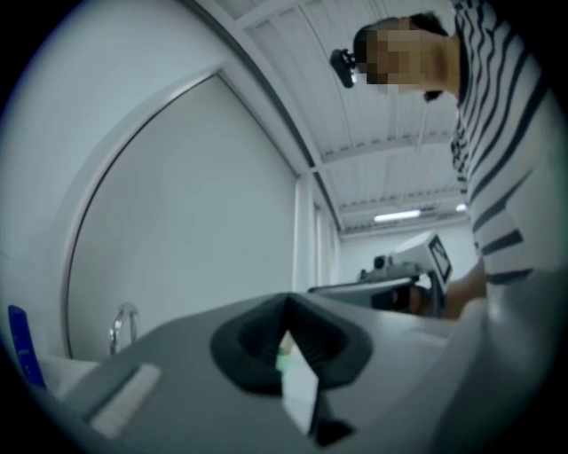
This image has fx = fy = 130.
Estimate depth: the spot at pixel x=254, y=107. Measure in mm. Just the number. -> 1052
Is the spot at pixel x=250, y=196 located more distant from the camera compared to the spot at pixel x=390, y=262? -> Yes
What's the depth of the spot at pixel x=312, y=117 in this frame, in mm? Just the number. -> 1378
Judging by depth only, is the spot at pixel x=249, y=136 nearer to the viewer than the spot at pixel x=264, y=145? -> Yes
